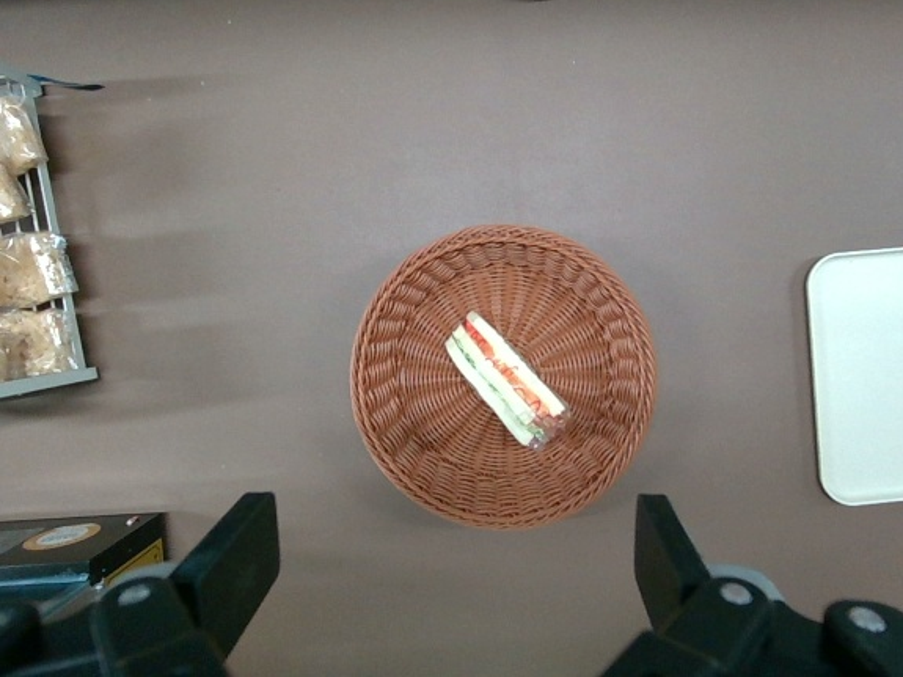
How much is the width of the basket seen at (x=559, y=307)?
(A) 3.3 cm
(B) 6.9 cm
(C) 14.2 cm
(D) 29.3 cm
(D) 29.3 cm
What's the depth to the basket seen at (x=559, y=307)?
(A) 62.3 cm
(B) 35.1 cm
(A) 62.3 cm
